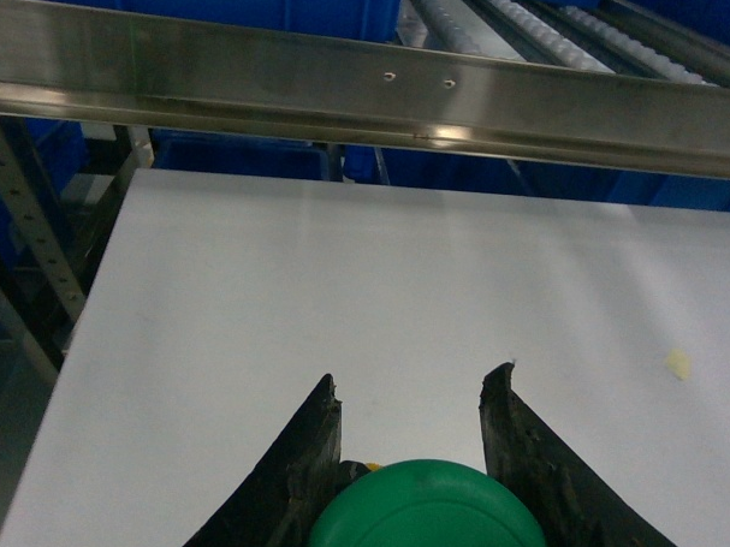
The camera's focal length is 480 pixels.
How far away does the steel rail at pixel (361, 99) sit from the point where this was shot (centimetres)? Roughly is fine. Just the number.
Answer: 45
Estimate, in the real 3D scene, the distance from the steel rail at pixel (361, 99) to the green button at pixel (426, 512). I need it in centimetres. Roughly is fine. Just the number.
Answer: 43
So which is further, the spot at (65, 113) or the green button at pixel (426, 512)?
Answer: spot at (65, 113)
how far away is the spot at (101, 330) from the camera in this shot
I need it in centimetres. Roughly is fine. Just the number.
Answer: 40
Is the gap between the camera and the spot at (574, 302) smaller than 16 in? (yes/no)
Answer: no
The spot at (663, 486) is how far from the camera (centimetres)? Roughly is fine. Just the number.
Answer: 39
